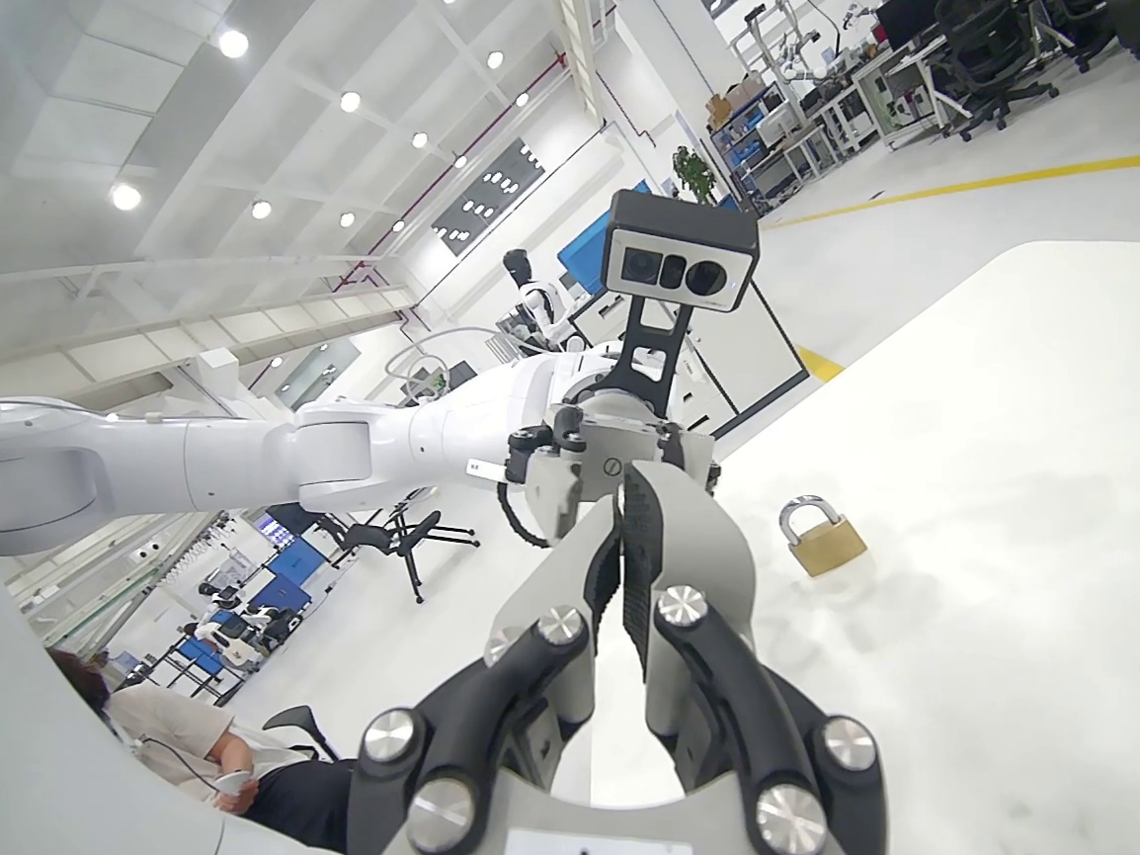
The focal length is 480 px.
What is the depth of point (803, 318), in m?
2.699
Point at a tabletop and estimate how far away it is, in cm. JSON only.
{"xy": [999, 592], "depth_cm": 24.0}
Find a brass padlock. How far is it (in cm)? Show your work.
Location: (822, 536)
Endpoints: (791, 551), (842, 516)
Size in the image = √((842 − 791)² + (551 − 516)²) = 62 px
Actual size ≈ 4.2 cm
Depth = focal length × actual size ÷ size in the image = 480 × 4.2 ÷ 62 = 32.5 cm
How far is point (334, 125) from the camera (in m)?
4.134
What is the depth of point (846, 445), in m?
0.427
